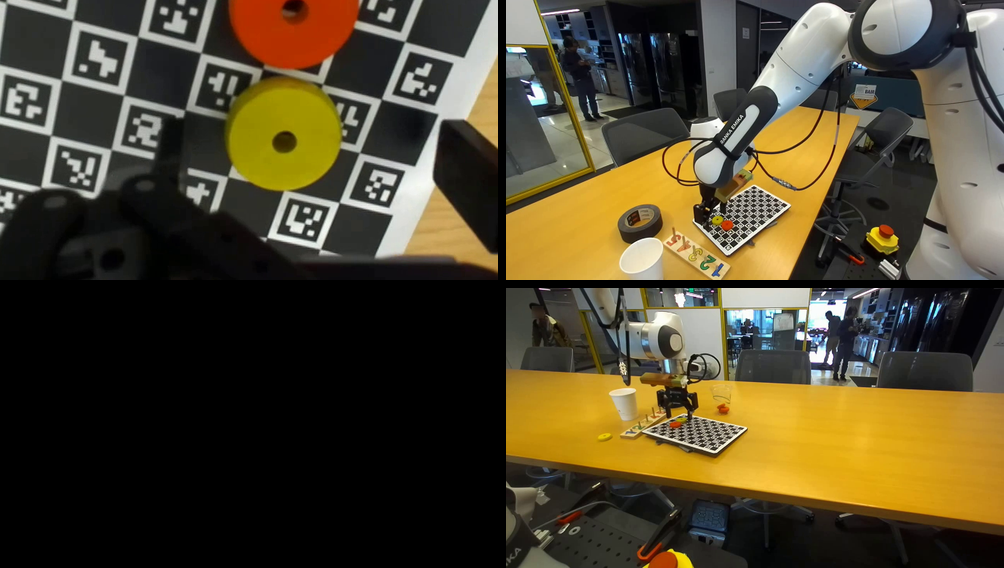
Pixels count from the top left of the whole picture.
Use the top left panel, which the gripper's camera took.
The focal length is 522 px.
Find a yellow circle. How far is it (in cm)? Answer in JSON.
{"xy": [257, 116], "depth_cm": 15.9}
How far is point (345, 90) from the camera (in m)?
0.17
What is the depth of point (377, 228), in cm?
18.5
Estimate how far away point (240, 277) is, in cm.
8.3
